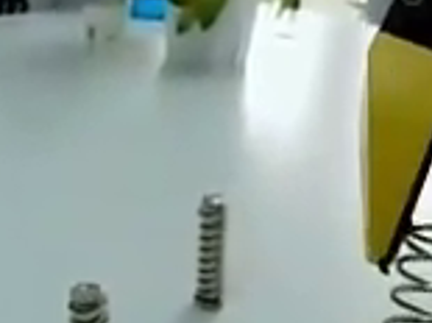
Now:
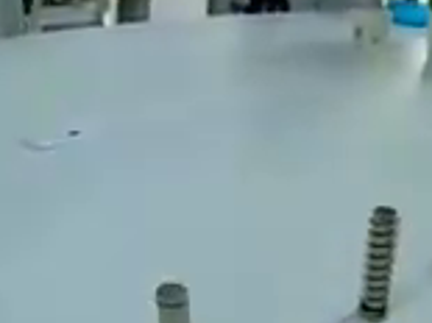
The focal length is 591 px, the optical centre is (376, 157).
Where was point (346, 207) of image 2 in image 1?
[68, 257]
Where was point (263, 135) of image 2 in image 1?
out of view
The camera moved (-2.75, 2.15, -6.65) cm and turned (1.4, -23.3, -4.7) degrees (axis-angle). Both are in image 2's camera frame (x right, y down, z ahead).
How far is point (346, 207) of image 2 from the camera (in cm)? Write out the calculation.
Match in image 1: (68, 257)
Lens distortion: too large to triangulate
Estimated depth ≈ 41.7 cm
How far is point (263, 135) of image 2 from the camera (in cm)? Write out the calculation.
Match in image 1: out of view, so can't triangulate
Estimated depth ≈ 55.3 cm
